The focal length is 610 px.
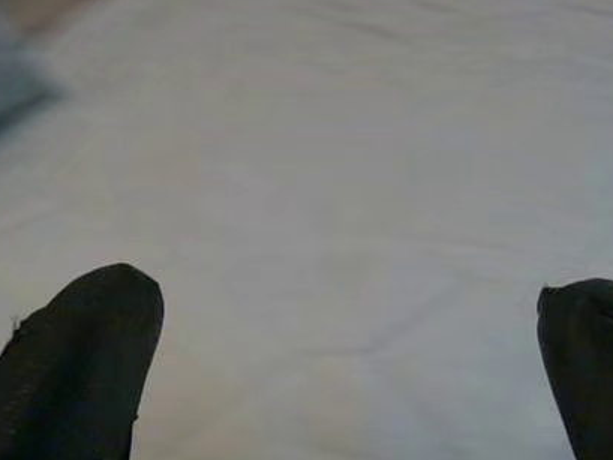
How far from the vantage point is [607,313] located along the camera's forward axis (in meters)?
0.084

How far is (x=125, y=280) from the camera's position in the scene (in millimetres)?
95

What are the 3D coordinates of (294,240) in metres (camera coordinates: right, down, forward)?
(-0.008, 0.008, 0.432)

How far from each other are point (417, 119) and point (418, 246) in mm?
190

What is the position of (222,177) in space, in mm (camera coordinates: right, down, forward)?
(-69, -42, 507)

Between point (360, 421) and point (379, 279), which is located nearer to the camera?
point (360, 421)

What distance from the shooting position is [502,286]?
0.381m

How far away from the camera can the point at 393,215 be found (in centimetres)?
44.9

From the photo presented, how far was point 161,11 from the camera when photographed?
92.2 cm

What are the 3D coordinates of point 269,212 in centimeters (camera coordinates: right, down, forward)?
(-2.8, -1.3, 46.2)

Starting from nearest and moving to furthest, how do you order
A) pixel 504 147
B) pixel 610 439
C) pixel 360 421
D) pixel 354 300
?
pixel 610 439, pixel 360 421, pixel 354 300, pixel 504 147

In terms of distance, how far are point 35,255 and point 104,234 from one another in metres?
0.050

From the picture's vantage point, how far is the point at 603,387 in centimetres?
8.2

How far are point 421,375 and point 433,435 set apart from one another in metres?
0.034

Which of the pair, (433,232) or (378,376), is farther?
(433,232)

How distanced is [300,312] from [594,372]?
297mm

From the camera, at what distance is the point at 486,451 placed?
313mm

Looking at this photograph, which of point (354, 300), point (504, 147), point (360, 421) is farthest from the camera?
point (504, 147)

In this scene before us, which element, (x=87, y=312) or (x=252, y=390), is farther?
(x=252, y=390)

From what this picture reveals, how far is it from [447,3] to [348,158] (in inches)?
17.79

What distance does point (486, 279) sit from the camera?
15.24 inches

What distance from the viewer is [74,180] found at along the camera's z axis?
519mm

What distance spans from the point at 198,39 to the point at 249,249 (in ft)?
1.586
